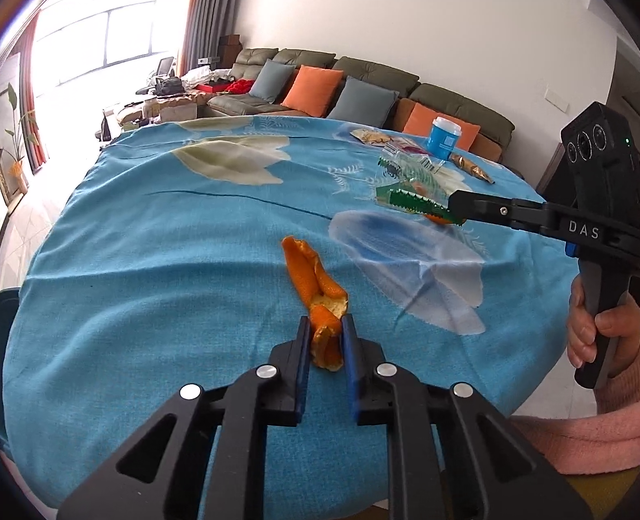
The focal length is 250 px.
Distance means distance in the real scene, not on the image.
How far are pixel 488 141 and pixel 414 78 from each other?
69.7cm

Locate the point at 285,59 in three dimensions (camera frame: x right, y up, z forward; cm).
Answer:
(-33.1, 184.5, 175.3)

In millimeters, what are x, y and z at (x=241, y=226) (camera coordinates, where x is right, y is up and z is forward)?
(-57, 24, 175)

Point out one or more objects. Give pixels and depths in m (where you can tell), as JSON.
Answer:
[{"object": "dark chair", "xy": [5, 318]}, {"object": "blue flowered tablecloth", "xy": [160, 281], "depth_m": 0.128}]

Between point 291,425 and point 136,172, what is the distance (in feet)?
0.84

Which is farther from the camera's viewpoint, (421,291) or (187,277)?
(421,291)

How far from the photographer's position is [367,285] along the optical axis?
0.16 meters

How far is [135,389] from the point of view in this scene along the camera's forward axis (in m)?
0.08

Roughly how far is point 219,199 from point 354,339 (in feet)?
0.53

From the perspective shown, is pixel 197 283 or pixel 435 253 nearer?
pixel 197 283

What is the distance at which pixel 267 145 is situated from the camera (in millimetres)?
292

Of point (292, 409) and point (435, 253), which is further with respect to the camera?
point (435, 253)

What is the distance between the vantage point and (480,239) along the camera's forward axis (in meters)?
0.23

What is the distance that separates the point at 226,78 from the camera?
2085 millimetres

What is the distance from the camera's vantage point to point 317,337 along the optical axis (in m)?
0.11

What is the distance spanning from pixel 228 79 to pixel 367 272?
9.644 ft

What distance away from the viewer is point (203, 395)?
2.51 inches

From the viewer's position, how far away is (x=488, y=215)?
0.431 feet
